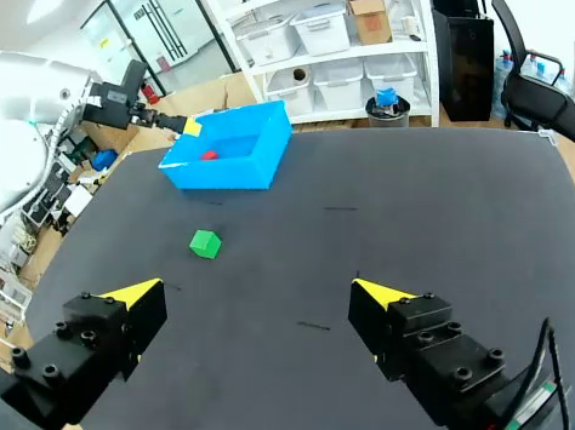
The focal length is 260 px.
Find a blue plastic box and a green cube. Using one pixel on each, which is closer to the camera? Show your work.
Blue plastic box: at (249, 136), depth ≈ 54.6 cm
Green cube: at (205, 244), depth ≈ 35.0 cm
Comparison: 35.0 < 54.6
Closer: green cube
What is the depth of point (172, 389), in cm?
23.7
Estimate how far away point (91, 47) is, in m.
3.386
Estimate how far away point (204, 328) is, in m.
0.288
